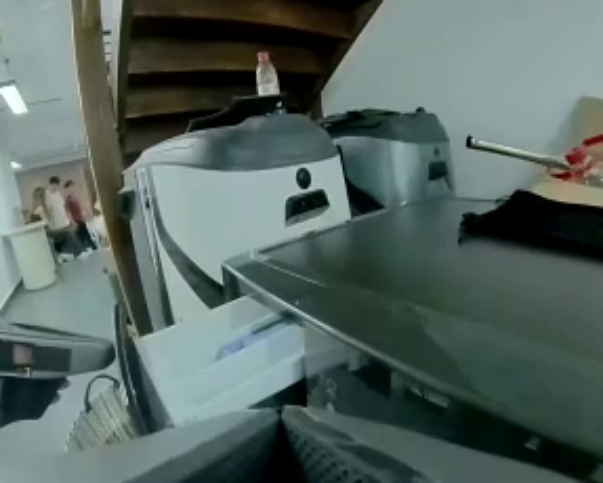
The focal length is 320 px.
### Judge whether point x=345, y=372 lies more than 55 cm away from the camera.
no

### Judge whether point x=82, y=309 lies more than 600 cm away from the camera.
no

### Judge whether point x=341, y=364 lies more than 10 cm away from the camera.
yes

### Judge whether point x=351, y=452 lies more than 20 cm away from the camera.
no

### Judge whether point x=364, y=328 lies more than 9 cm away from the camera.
yes

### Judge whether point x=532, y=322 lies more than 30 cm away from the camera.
no

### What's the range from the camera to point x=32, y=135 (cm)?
336.9 cm

